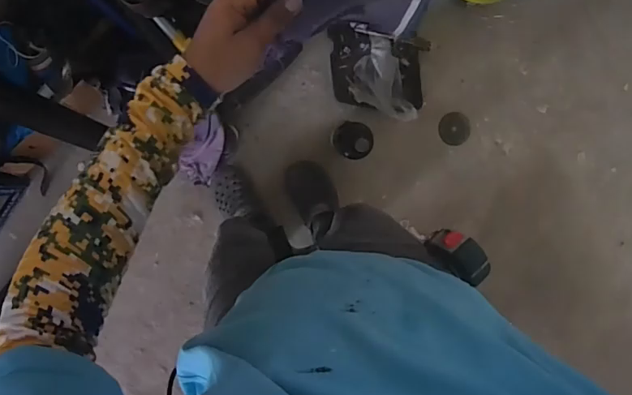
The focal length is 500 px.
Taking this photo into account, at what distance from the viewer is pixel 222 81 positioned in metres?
0.374

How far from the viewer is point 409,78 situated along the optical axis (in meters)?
1.311

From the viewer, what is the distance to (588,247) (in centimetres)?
145.5

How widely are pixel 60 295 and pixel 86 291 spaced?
0.022 metres

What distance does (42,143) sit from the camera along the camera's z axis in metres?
1.253

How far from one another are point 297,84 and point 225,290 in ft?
2.740

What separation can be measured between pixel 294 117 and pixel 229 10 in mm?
1009

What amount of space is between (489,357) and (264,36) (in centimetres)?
28.7

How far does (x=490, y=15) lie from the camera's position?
1316 mm

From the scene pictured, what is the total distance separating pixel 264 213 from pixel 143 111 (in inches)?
38.72

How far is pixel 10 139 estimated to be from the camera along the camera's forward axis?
113.6cm

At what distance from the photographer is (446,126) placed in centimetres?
139.5

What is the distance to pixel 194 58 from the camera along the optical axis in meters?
0.373

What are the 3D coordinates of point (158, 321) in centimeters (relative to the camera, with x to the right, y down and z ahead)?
(-49.4, 38.6, 146.0)

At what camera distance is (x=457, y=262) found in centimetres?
60.6

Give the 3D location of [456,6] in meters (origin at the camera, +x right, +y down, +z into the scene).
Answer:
(0.390, -0.539, 1.292)

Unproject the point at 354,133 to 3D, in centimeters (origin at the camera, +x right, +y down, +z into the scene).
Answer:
(9.1, -15.1, 115.8)
